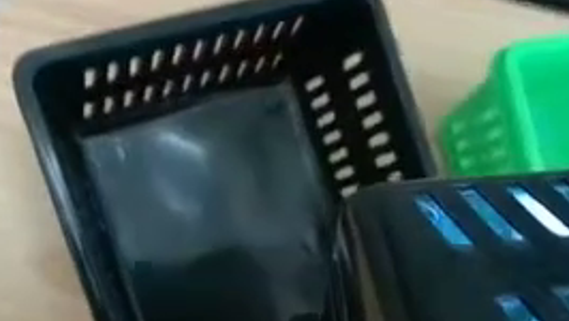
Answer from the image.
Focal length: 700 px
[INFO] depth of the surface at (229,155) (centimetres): 26
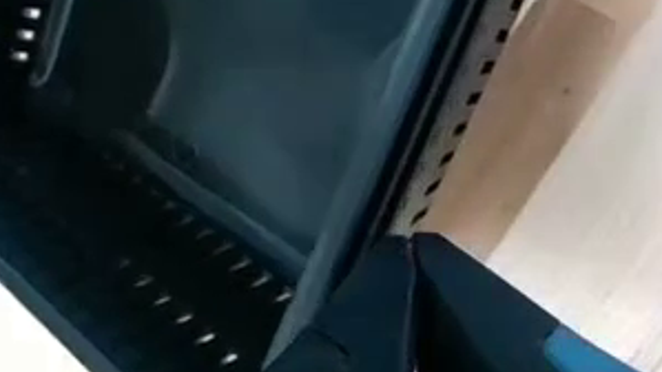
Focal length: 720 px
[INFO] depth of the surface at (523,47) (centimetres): 20
